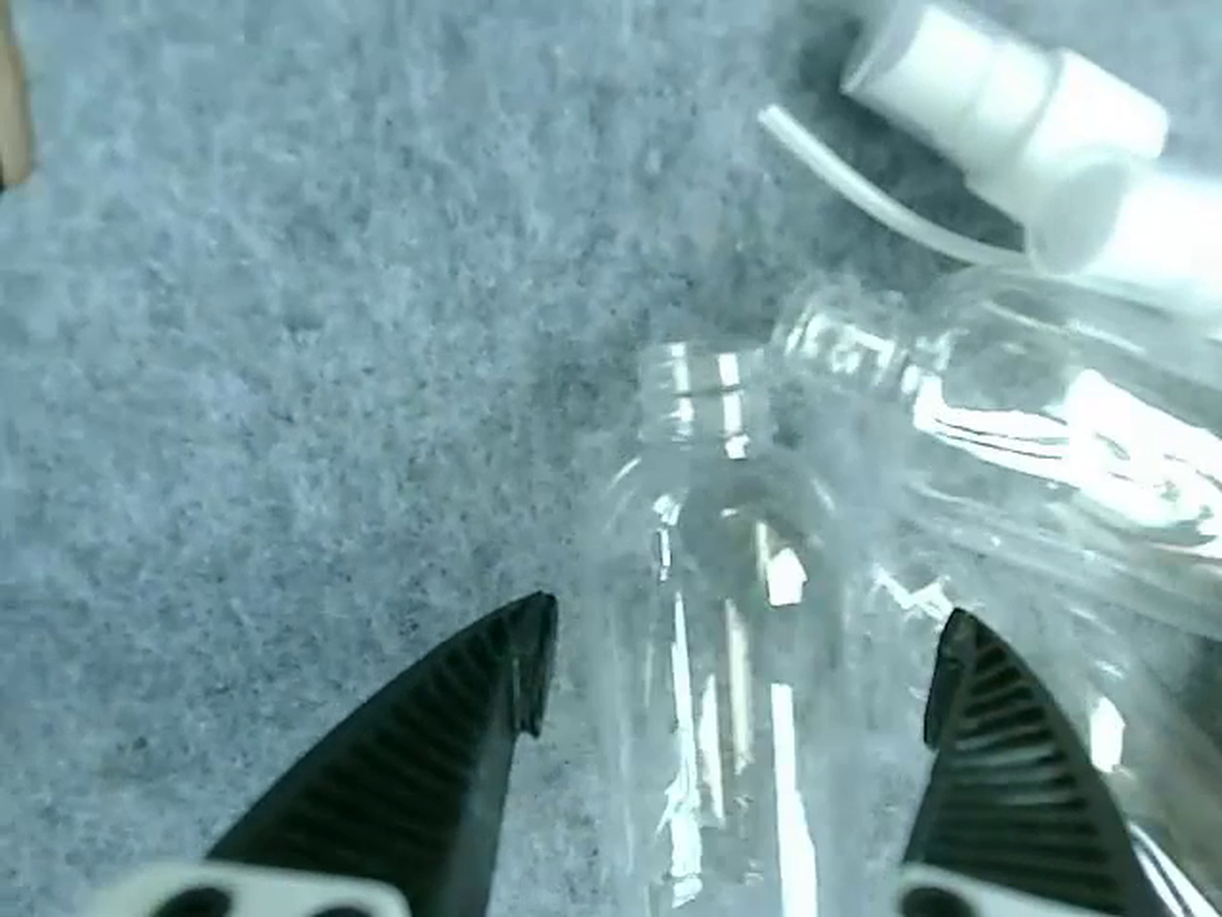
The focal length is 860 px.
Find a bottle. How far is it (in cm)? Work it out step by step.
Location: (715, 549)
Edges: (594, 633), (840, 628)
Size in the image = √((840 − 594)² + (633 − 628)²) = 246 px
True size ≈ 4.3 cm
Depth = focal length × true size ÷ size in the image = 860 × 4.3 ÷ 246 = 15.0 cm
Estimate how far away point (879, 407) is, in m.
0.143
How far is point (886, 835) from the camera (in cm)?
16.5
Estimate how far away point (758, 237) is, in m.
0.134
